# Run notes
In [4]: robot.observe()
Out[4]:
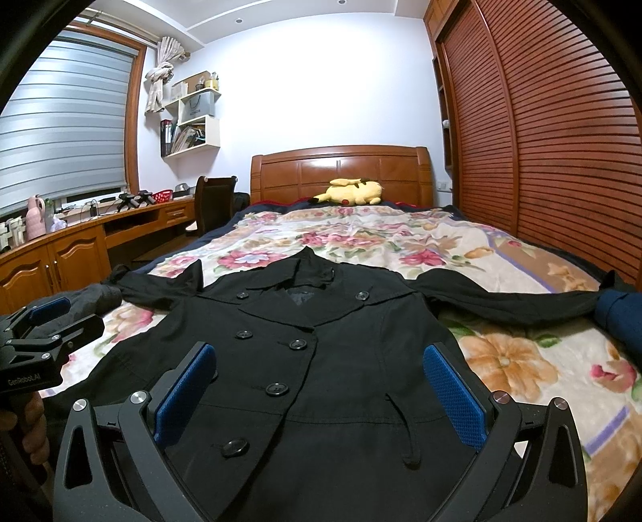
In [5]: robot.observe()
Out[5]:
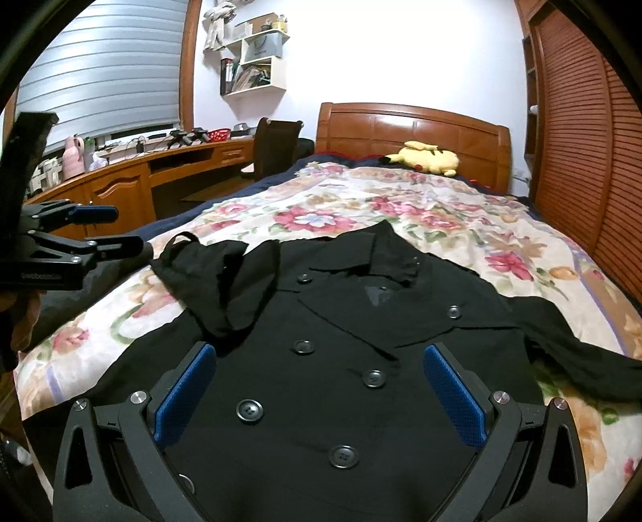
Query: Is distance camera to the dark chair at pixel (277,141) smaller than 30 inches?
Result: nope
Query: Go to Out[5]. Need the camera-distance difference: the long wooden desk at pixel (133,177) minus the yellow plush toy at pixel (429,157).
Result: roughly -15.4 inches
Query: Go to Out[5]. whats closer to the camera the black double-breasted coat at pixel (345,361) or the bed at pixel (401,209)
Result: the black double-breasted coat
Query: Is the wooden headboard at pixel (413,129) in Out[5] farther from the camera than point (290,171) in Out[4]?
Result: nope
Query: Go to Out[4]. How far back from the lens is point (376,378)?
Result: roughly 9.4 inches
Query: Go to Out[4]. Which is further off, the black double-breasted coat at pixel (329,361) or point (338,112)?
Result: point (338,112)
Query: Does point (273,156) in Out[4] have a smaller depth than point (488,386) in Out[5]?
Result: nope
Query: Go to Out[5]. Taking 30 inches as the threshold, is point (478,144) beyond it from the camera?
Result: yep
